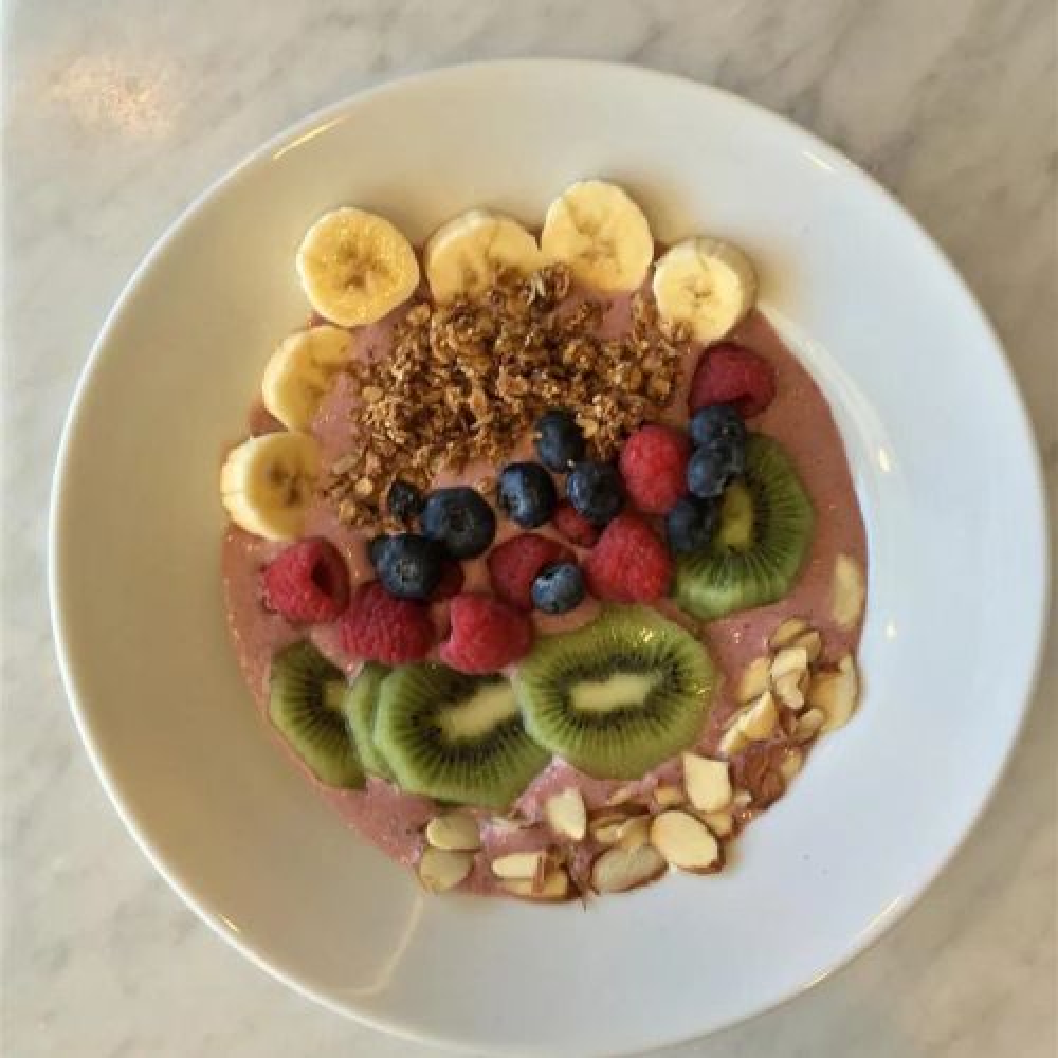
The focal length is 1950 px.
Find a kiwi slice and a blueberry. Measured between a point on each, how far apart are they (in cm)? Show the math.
Kiwi slice: at (616, 692), depth: about 51.8 cm
Blueberry: at (460, 521), depth: about 50.1 cm
Difference across the image: about 6.1 cm
Depth difference = 51.8 - 50.1 = 1.7 cm
Distance = sqrt(difference across the image^2 + depth difference^2) = sqrt(6.1^2 + 1.7^2) = 6.3 cm
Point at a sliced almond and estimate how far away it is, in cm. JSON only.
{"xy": [684, 841], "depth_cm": 50.8}
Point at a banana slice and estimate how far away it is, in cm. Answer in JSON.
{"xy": [356, 267], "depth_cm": 49.2}
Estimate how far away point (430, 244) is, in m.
0.497
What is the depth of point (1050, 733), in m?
0.518
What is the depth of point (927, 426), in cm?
48.9
